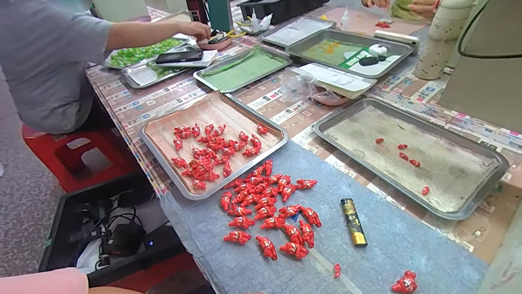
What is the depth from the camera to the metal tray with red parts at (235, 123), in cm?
55.4
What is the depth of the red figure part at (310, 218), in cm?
38.5
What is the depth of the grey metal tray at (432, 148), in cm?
48.3
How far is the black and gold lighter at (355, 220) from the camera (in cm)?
37.2
